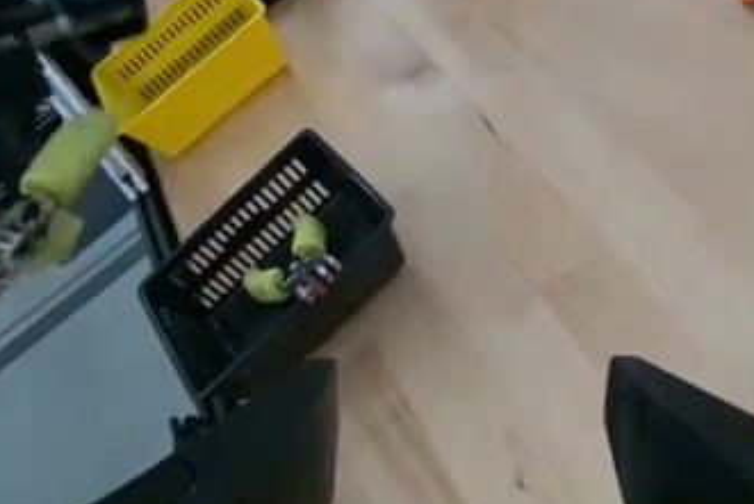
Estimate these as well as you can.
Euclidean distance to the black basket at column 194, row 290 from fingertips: 41.2 cm
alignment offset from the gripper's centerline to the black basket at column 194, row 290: 15.5 cm to the left, 13.4 cm down
